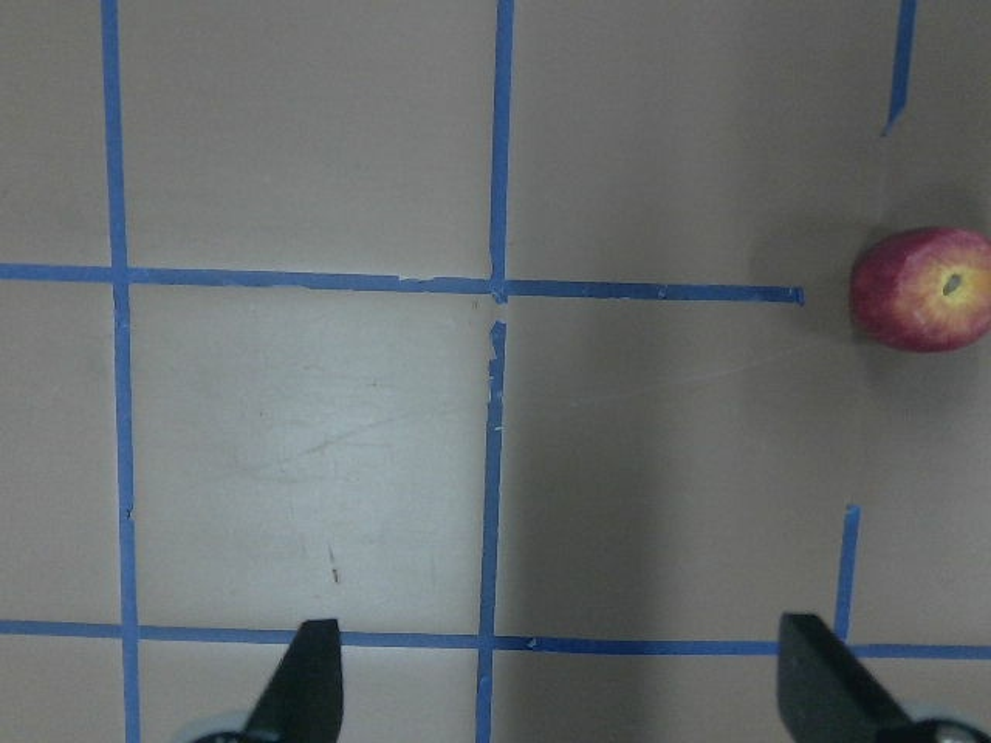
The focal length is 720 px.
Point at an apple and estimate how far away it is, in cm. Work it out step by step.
Location: (920, 285)
Opposite edges: (920, 229), (920, 350)
Size in pixels = 350 - 229 = 121 px
Actual size ≈ 6.8 cm
Distance = focal length × actual size / size in pixels = 720 × 6.8 / 121 = 40.5 cm
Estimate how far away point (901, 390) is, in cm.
46.8
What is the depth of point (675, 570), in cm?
48.4
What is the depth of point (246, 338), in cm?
46.1
